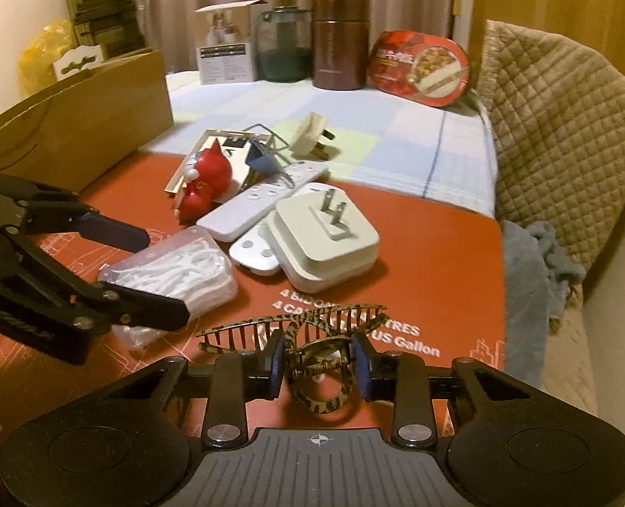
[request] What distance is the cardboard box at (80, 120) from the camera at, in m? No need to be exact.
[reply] 0.30
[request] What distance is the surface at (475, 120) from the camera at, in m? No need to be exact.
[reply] 0.47
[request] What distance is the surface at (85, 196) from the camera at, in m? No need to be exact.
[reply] 0.33
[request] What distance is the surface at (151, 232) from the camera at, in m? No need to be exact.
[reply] 0.27
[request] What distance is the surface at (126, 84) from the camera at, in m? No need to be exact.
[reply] 0.35
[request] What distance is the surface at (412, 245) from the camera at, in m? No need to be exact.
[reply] 0.25
